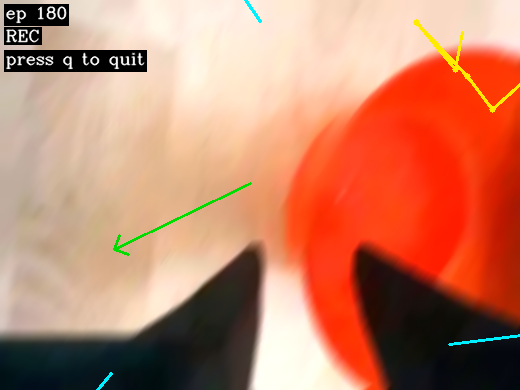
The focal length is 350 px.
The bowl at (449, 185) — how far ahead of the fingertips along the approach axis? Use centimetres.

3.7

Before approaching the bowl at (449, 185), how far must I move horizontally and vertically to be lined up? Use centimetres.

5.8 to the right, 1.2 up

